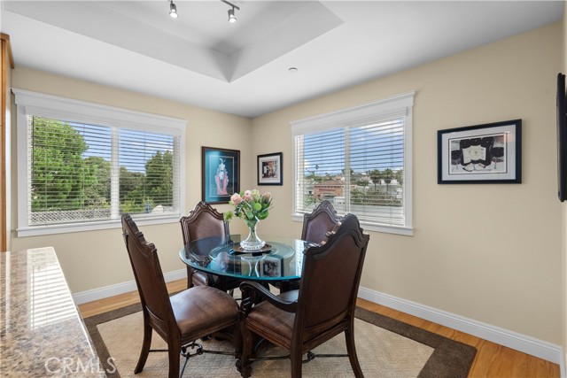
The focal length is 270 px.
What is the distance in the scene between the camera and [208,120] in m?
4.18

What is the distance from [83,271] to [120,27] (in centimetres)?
258

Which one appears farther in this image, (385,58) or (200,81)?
(200,81)

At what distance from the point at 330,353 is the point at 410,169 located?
190 centimetres

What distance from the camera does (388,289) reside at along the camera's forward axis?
3.00m

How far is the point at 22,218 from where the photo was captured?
271 cm

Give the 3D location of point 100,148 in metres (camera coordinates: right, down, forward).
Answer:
(-2.16, -0.48, 3.20)

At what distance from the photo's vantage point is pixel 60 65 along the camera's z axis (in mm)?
2658

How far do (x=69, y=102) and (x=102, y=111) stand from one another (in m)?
0.31

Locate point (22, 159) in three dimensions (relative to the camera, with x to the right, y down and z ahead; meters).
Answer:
(-2.58, -0.29, 2.69)

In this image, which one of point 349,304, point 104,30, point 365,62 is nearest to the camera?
point 349,304

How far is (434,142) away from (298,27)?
1661 mm

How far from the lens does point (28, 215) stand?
9.02 ft

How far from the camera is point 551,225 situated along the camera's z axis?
6.75 ft

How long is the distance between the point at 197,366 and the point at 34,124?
2.85 meters

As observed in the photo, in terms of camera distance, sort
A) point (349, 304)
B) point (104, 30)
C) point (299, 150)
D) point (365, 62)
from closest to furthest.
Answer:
point (349, 304), point (104, 30), point (365, 62), point (299, 150)

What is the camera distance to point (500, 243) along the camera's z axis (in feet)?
7.45

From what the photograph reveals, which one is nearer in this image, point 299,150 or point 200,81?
point 200,81

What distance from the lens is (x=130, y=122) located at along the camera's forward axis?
11.2ft

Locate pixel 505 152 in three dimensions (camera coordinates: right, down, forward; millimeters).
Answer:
(1823, -298, 2230)

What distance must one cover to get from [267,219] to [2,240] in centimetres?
306

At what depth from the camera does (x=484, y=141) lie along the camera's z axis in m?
2.34
